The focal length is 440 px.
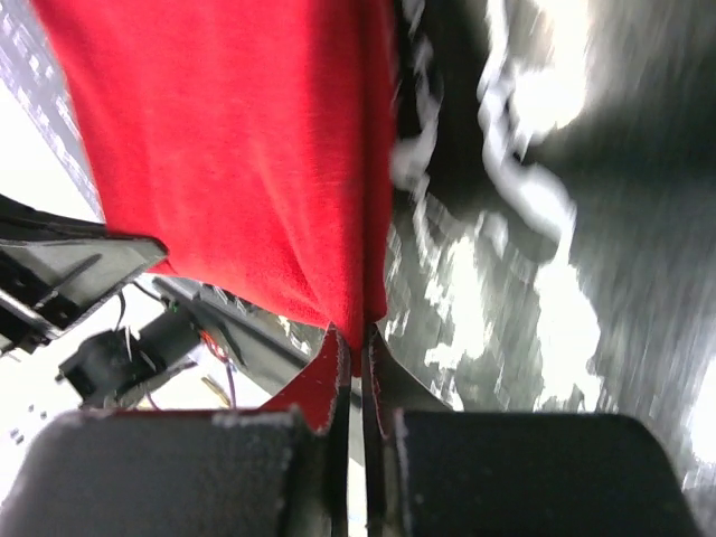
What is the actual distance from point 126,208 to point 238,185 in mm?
100

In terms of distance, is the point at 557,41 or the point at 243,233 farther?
the point at 243,233

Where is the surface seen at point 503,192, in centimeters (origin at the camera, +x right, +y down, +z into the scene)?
(4.3, -2.4, 13.2)

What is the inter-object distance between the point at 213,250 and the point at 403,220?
11.4 cm

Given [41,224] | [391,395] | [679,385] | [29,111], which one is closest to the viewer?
[391,395]

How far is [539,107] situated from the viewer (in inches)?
4.30

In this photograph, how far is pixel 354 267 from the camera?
13.8cm

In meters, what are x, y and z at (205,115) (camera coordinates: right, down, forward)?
(-0.069, -0.069, 0.191)

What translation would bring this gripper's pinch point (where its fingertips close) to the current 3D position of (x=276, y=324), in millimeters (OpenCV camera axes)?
(-70, 24, 220)

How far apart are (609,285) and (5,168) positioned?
78.2 centimetres

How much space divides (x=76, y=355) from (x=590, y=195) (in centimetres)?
53.4

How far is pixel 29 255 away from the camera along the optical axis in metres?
0.247

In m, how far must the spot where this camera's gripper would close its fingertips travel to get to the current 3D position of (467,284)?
0.049

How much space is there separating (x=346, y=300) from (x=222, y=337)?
0.419 m

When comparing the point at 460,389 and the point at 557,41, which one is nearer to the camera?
the point at 557,41

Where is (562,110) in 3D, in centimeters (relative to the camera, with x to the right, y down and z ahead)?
(4.9, -4.0, 10.6)

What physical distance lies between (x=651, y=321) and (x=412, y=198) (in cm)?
8.5

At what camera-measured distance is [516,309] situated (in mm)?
158

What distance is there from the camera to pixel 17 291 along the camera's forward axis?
0.245 meters

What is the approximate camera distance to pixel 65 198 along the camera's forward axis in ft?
2.272

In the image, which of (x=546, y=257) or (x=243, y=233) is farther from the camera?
(x=243, y=233)

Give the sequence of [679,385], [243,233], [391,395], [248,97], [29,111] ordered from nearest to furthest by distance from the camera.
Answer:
1. [391,395]
2. [679,385]
3. [248,97]
4. [243,233]
5. [29,111]

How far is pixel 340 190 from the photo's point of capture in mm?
135

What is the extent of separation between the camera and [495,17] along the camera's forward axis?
0.104m

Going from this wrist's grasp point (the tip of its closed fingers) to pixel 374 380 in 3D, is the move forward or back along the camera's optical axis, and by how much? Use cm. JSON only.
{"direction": "back", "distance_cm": 5.7}

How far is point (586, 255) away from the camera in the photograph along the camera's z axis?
12.5cm

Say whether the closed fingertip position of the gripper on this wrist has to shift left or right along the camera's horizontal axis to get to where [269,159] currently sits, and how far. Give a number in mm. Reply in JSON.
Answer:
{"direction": "left", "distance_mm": 34}
